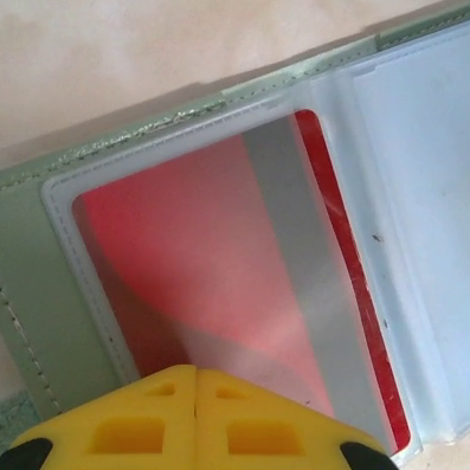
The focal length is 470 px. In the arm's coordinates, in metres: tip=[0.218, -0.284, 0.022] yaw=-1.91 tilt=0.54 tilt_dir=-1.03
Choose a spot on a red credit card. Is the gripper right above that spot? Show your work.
Red credit card: pixel (190, 255)
Going straight down, the gripper lands at: (186, 381)
Gap right in the picture ≈ 0.000 m
Gap up in the picture ≈ 0.028 m
Picture right, in the arm's axes = (cos(yaw), sin(yaw)) = (cos(-1.91), sin(-1.91)) = (-0.333, -0.943)
Picture up, in the arm's axes = (-sin(yaw), cos(yaw)) = (0.943, -0.333)
Move = gap right × picture right + gap up × picture up = 0.000 × (-0.333, -0.943) + 0.028 × (0.943, -0.333) = (0.026, -0.009) m
New position = tip + move = (0.218, -0.284) + (0.026, -0.009) = (0.244, -0.293) m
Distance to move = √(0.026² + (-0.009)²) = 0.028 m
Lined up (within 0.02 m)? 0.028 ≥ 0.02, so no
